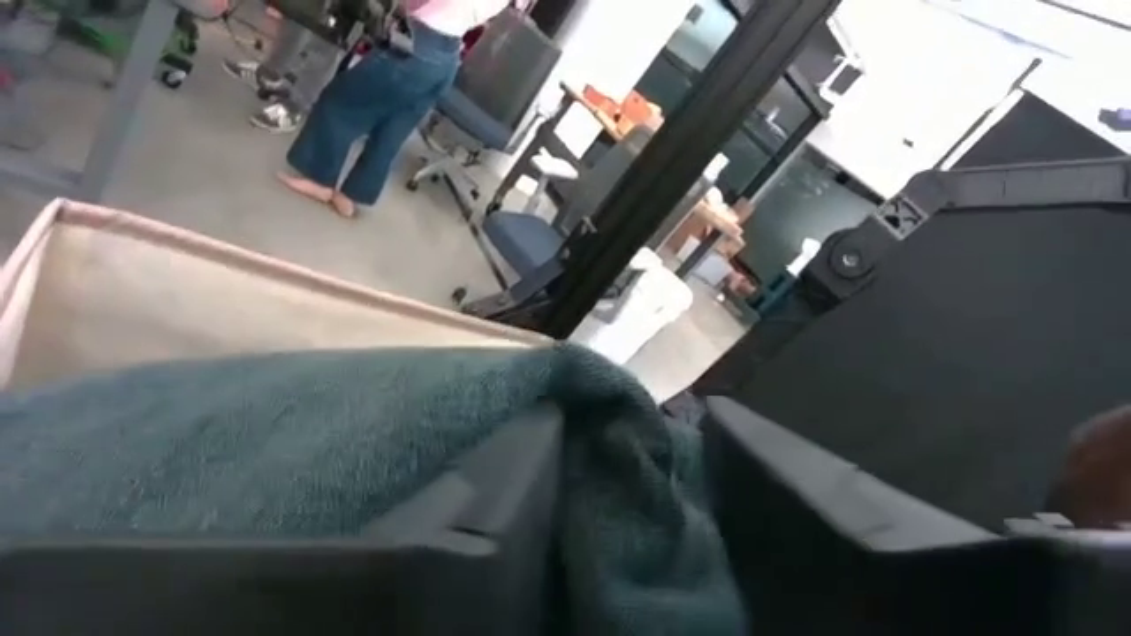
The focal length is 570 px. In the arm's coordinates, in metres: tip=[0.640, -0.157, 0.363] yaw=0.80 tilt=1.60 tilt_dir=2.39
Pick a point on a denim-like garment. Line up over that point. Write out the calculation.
Denim-like garment: at (608, 440)
Where the gripper would land: (624, 422)
Gap right in the image ~ -0.002 m
Gap up in the image ~ -0.006 m
Image right, in the arm's axes = (cos(yaw), sin(yaw)) = (cos(0.80), sin(0.80)) = (0.697, 0.717)
Image up, in the arm's axes = (-sin(yaw), cos(yaw)) = (-0.717, 0.697)
Move = gap right * image right + gap up * image up = -0.002 * (0.697, 0.717) + (-0.006) * (-0.717, 0.697) = (0.003, -0.006) m
New position = tip + move = (0.640, -0.157) + (0.003, -0.006) = (0.643, -0.163) m
Distance to move = sqrt(0.003**2 + (-0.006)**2) = 0.007 m
Lined up before the move (within 0.02 m)? 0.007 < 0.02, so yes
